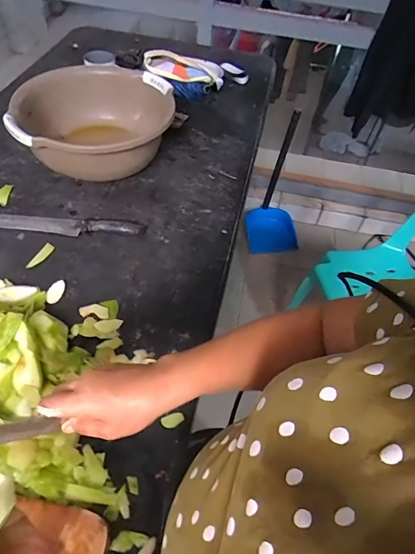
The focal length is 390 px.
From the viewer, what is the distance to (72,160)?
0.815 m

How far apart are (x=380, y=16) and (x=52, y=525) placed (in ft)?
5.987

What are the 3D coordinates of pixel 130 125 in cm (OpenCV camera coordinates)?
(-20.1, -39.3, 100.1)

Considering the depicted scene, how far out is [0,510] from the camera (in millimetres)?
304

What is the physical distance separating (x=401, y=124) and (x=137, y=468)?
77.55 inches

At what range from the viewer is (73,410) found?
13.59 inches

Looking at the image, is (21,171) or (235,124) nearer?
(21,171)

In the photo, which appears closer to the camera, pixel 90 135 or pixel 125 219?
pixel 125 219

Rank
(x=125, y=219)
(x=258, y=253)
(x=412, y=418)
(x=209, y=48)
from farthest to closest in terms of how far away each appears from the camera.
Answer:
1. (x=258, y=253)
2. (x=209, y=48)
3. (x=125, y=219)
4. (x=412, y=418)

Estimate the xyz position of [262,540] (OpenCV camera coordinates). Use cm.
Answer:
(3.1, 14.7, 21.6)

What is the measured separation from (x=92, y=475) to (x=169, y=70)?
1052mm

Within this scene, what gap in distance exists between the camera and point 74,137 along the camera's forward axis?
3.297ft

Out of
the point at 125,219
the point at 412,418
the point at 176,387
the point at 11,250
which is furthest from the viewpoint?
the point at 125,219

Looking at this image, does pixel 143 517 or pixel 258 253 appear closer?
pixel 143 517

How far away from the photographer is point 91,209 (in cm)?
82.8

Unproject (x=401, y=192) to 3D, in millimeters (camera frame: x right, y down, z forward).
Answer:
(984, -428, 1955)

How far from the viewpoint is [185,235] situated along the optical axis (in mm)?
809

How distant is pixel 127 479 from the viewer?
515mm

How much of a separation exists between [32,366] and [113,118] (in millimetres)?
697

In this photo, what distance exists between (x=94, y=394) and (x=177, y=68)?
102.8 centimetres

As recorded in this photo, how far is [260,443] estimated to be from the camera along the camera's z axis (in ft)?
0.833

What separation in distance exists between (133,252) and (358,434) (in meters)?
0.613

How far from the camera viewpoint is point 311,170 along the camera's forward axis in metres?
2.038
